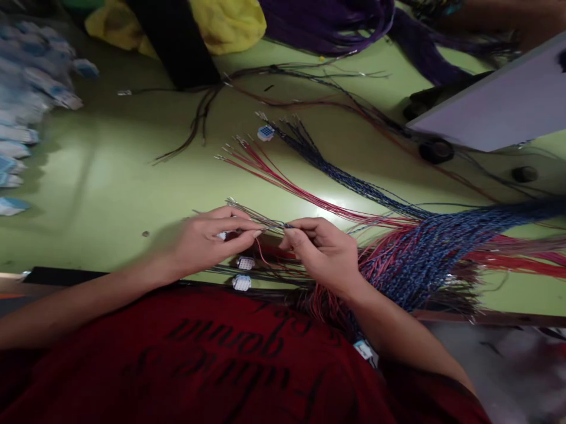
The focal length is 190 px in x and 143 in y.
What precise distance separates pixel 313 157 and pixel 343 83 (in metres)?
0.284

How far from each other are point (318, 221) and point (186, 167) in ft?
0.731

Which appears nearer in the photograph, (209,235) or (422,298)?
(209,235)

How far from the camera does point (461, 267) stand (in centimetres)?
39.9

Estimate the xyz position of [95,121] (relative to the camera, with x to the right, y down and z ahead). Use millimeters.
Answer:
(-275, -176, 248)

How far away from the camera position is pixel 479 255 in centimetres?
42.0

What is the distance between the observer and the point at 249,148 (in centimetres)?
30.7

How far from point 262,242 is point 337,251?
0.111 meters

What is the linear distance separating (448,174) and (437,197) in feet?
0.237

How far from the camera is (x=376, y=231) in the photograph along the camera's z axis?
1.169 feet

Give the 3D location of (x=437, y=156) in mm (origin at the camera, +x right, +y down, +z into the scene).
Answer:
(316, -152, 415)

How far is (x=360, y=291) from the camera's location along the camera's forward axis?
0.214m

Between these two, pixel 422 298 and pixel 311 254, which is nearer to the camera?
pixel 311 254

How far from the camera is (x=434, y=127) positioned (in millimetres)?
412

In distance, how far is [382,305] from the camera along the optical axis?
233mm

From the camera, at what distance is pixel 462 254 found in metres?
0.386

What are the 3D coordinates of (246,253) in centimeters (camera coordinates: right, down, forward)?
(-5.6, 8.4, 28.0)

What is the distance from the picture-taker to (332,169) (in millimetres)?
340

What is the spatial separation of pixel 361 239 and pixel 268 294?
0.197m

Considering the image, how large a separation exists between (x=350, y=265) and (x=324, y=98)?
0.393 m

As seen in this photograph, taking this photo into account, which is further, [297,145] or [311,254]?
[297,145]
